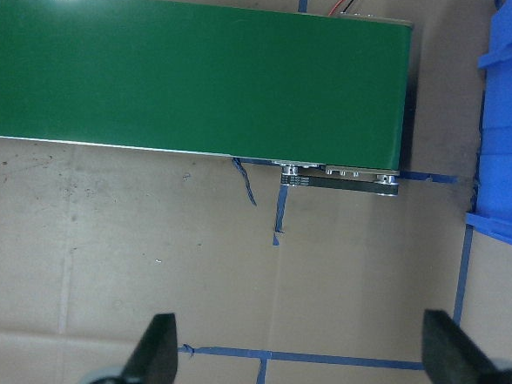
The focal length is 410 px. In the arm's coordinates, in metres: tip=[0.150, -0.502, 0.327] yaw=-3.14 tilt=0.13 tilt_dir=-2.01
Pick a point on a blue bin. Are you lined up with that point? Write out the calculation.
Blue bin: at (510, 201)
Spot straight below the gripper: (263, 225)
Gap right in the image ≈ 0.261 m
Gap up in the image ≈ 0.027 m
Image right, in the arm's axes = (cos(yaw), sin(yaw)) = (cos(-3.14), sin(-3.14)) = (-1.000, -0.002)
Image up, in the arm's axes = (-sin(yaw), cos(yaw)) = (0.002, -1.000)
Move = gap right × image right + gap up × image up = 0.261 × (-1.000, -0.002) + 0.027 × (0.002, -1.000) = (-0.261, -0.028) m
New position = tip + move = (0.150, -0.502) + (-0.261, -0.028) = (-0.111, -0.530) m
Distance to move = √((-0.261)² + (-0.028)²) = 0.262 m
Lined up (within 0.02 m)? 0.262 ≥ 0.02, so no
